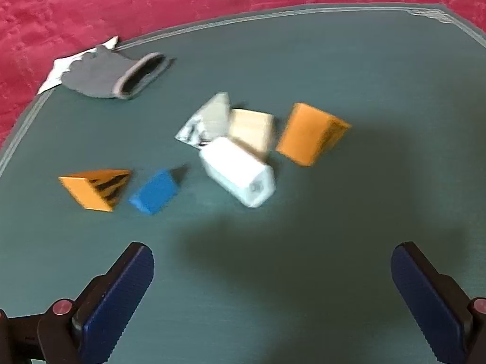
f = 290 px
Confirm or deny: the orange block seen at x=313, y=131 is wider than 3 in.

nope

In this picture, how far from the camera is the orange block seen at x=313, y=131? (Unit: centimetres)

20.9 cm

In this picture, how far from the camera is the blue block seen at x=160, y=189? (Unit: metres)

0.191 m

